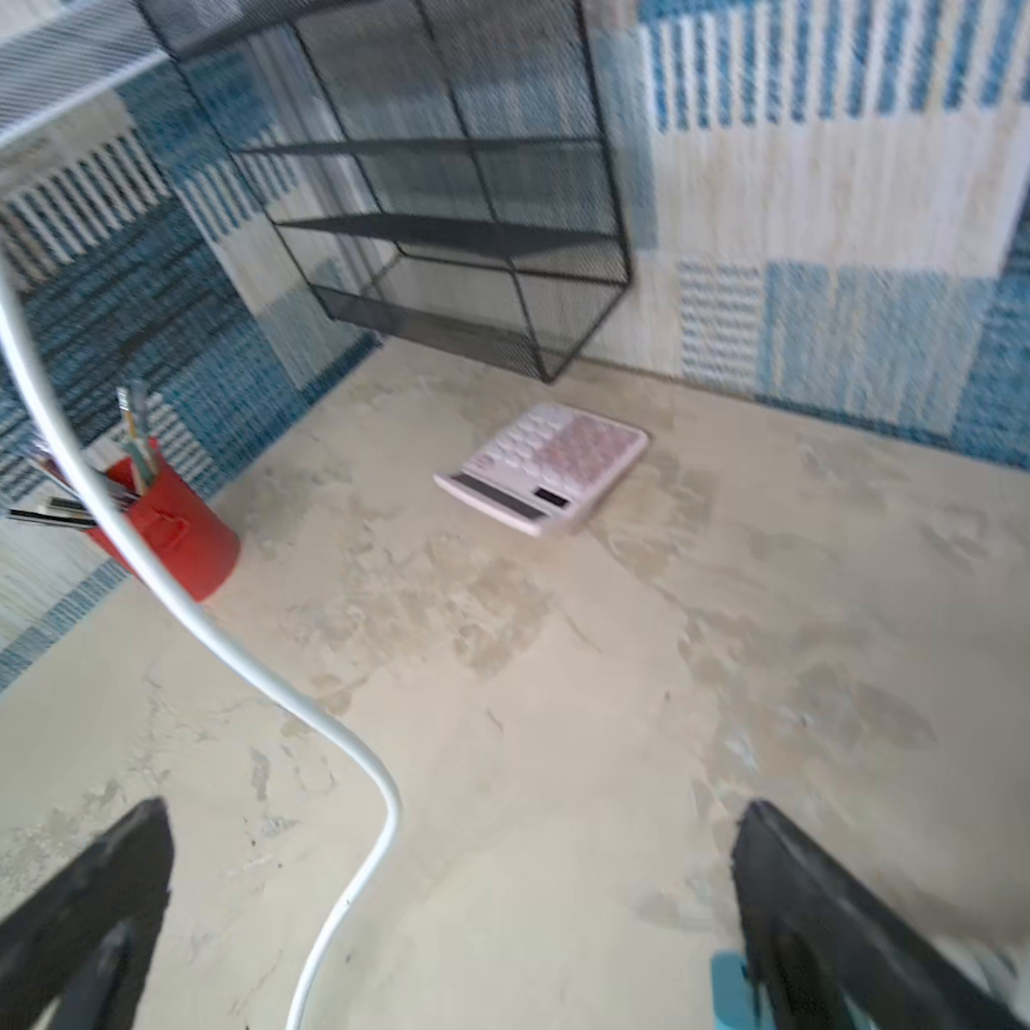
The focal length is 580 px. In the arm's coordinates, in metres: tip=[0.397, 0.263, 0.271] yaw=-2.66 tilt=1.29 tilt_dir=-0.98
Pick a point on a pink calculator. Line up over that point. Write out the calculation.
Pink calculator: at (564, 452)
Where the gripper would land: below the image
Offset right in the image ~ 0.013 m
Offset up in the image ~ 0.350 m
Image right, in the arm's axes = (cos(yaw), sin(yaw)) = (cos(-2.66), sin(-2.66)) = (-0.886, -0.463)
Image up, in the arm's axes = (-sin(yaw), cos(yaw)) = (0.463, -0.886)
Move = offset right * image right + offset up * image up = 0.013 * (-0.886, -0.463) + 0.350 * (0.463, -0.886) = (0.151, -0.316) m
Target = tip + move = (0.397, 0.263) + (0.151, -0.316) = (0.548, -0.053) m
Distance to move = sqrt(0.151**2 + (-0.316)**2) = 0.350 m
Lined up to begin with (within 0.02 m)? 0.350 >= 0.02, so no
